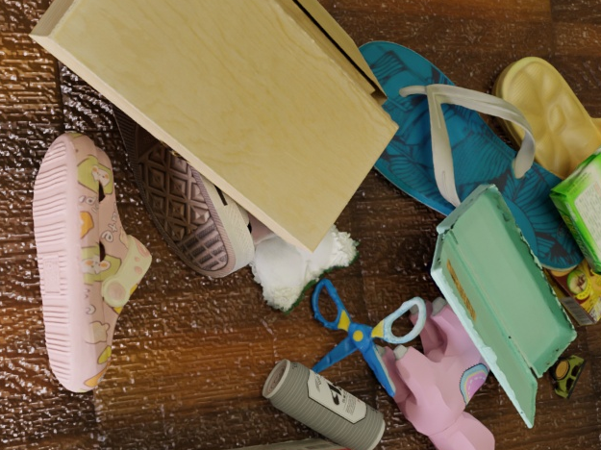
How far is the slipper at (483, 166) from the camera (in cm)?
81.9
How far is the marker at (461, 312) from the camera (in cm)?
85.0
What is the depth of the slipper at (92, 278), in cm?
67.9
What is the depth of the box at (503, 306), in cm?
79.2
